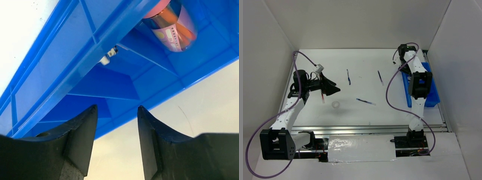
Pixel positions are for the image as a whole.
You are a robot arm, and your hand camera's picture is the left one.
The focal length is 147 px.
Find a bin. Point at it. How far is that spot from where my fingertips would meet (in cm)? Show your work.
Where the fingertips would meet: pixel (117, 107), depth ~ 14.9 cm
Bin: pixel (94, 86), depth ~ 20.1 cm
Forward = object depth - fingertip depth = 20.1 - 14.9 = 5.2 cm
Right of the fingertips ~ -3.4 cm
Down from the fingertips ~ -2.2 cm
Straight-line distance = sqrt(forward**2 + right**2 + down**2) = sqrt(5.2**2 + (-3.4)**2 + (-2.2)**2) = 6.6 cm
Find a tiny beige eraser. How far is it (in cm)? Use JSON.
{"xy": [106, 60], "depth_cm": 18.6}
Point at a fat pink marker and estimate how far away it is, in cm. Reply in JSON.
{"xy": [171, 26], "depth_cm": 15.1}
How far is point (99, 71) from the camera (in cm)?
23.0
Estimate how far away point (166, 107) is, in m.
0.341
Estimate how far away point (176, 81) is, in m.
0.241
